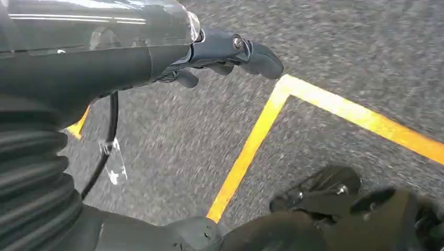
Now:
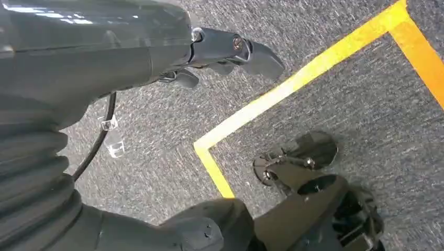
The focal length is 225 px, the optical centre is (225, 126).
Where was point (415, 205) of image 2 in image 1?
out of view
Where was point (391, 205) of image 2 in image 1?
out of view
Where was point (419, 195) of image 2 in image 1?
out of view
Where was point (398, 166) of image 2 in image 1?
out of view
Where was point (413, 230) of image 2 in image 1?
out of view
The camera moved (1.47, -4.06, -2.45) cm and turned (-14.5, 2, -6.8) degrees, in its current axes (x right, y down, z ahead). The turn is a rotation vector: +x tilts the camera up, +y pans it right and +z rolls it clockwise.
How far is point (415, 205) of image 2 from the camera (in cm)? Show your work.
Match in image 1: out of view, so can't triangulate
Depth ≈ 18.4 cm
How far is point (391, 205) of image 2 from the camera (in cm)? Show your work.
Match in image 1: out of view, so can't triangulate
Depth ≈ 19.1 cm
